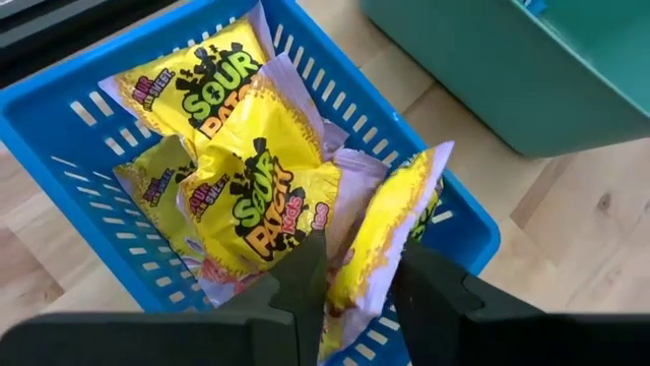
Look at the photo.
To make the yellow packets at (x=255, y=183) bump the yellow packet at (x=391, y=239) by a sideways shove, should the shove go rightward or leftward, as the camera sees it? rightward
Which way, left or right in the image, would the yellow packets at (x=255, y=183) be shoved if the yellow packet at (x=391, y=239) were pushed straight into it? left
